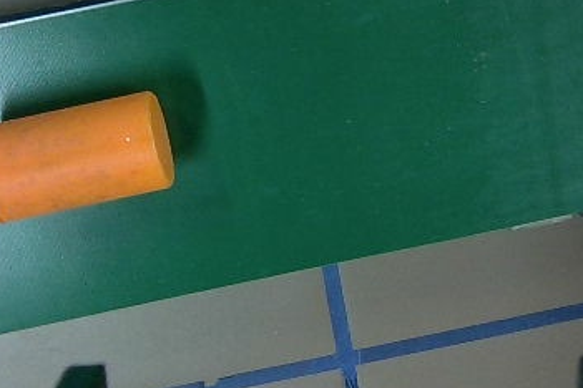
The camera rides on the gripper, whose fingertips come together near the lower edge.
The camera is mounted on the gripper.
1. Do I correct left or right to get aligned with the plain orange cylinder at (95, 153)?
left
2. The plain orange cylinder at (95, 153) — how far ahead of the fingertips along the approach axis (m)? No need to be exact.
0.18
